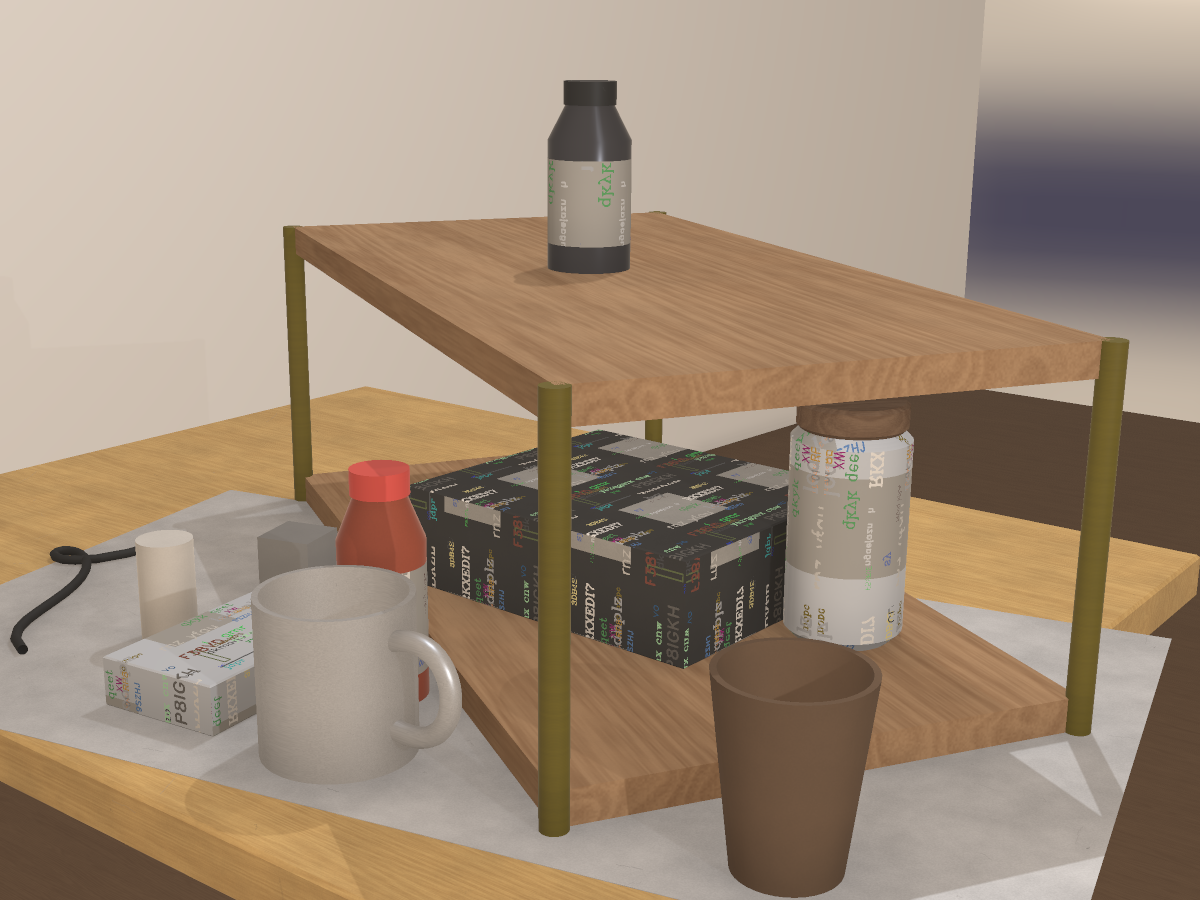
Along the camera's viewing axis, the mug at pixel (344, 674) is 70.0 cm out.
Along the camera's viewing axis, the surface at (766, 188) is 466.6 cm out.
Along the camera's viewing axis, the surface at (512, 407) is 403.7 cm out.
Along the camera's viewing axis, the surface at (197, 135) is 321.0 cm out.
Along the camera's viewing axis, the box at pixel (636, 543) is 80.7 cm out.
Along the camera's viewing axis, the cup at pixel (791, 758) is 60.1 cm out.
